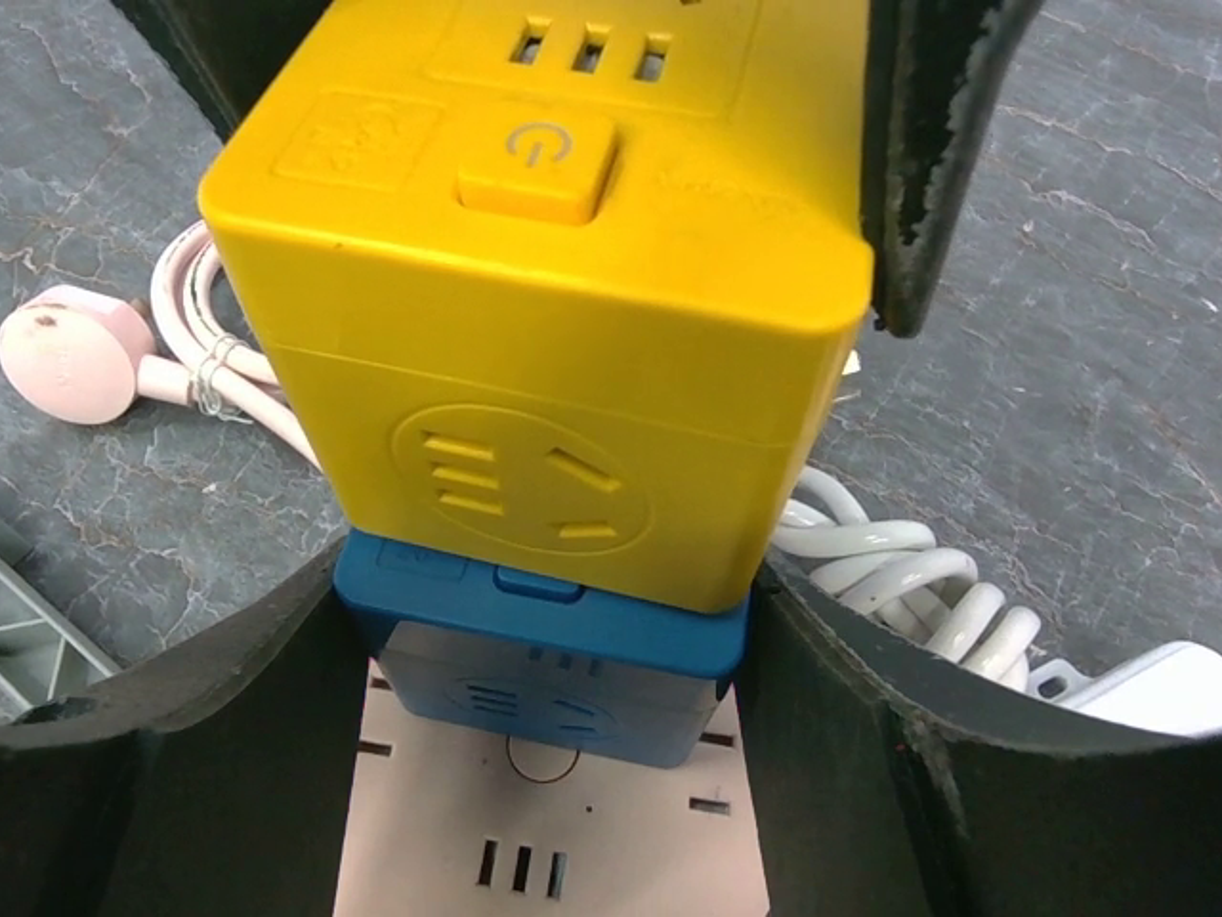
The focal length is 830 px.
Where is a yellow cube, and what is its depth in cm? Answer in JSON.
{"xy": [527, 191], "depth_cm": 6.9}
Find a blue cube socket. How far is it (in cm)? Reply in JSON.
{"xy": [527, 658], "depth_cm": 11.8}
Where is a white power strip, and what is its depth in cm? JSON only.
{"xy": [590, 835], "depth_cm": 15.3}
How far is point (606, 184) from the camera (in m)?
0.07
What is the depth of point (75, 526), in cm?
22.1
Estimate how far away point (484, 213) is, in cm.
7.0
